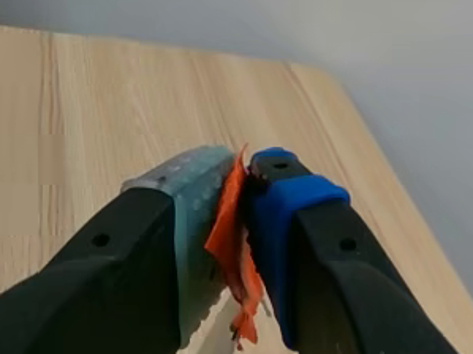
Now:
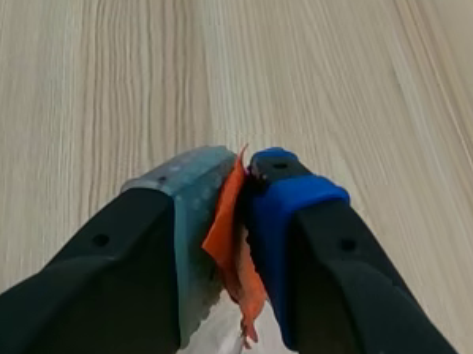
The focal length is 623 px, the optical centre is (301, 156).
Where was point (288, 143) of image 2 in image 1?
hidden
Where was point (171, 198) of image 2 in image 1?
on the gripper
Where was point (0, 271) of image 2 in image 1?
out of view
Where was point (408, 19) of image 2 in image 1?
hidden
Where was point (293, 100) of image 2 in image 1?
hidden
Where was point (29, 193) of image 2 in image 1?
out of view
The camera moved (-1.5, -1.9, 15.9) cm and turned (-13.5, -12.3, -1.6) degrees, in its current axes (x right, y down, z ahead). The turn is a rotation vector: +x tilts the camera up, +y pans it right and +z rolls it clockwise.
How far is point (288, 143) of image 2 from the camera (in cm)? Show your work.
Same point in image 1: hidden, so can't triangulate
Depth ≈ 39.9 cm
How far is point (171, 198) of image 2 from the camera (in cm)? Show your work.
Same point in image 1: it moves with the camera, so can't triangulate
Depth ≈ 10.2 cm
